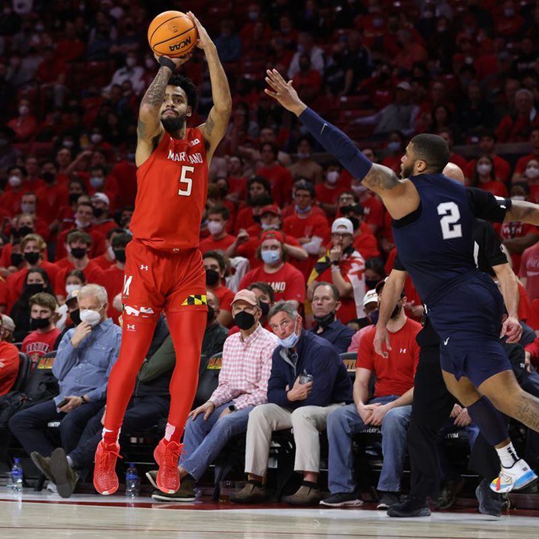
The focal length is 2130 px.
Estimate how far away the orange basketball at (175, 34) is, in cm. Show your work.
Opposite edges: (147, 36), (198, 36)
True size ≈ 31.8 cm
Size in pixels = 198 - 147 = 51 px
Depth = focal length · true size / size in pixels = 2130 · 31.8 / 51 = 1328.1 cm
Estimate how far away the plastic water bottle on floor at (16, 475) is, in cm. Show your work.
Opposite edges: (16, 458), (16, 492)
True size ≈ 31.3 cm
Size in pixels = 492 - 458 = 34 px
Depth = focal length · true size / size in pixels = 2130 · 31.3 / 34 = 1960.9 cm
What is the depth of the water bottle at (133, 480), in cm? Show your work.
Opposite edges: (132, 463), (132, 498)
True size ≈ 30.3 cm
Size in pixels = 498 - 463 = 35 px
Depth = focal length · true size / size in pixels = 2130 · 30.3 / 35 = 1844.0 cm
